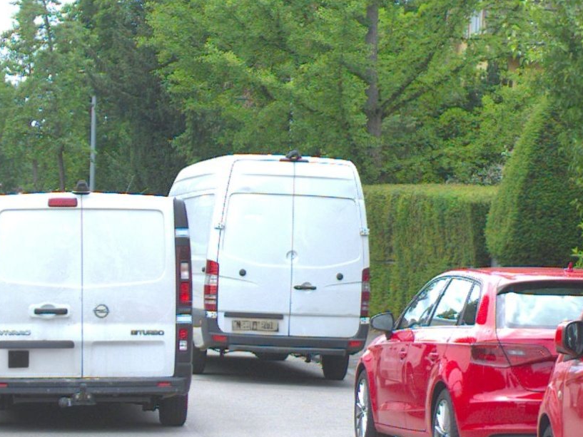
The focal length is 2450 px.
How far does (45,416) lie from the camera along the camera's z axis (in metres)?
21.0

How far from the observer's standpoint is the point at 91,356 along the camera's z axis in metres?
19.0

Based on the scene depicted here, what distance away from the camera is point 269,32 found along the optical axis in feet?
150

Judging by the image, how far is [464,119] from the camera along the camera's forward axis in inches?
1985

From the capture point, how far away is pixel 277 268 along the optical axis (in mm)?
27894

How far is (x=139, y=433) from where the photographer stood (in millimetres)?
19401

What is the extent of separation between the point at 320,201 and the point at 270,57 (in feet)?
59.0

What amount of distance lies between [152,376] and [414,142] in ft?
98.0

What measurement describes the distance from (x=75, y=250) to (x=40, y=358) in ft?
2.92

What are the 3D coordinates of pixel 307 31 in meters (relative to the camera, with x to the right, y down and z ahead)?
(0.31, -3.49, 45.89)

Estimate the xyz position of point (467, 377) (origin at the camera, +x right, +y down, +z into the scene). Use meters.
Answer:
(1.12, 1.01, 15.56)

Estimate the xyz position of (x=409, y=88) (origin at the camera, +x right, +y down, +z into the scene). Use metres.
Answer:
(2.25, -2.46, 46.94)

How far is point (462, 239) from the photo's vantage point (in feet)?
114

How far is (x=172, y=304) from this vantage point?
19.3 m

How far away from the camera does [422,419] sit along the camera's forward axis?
55.1ft
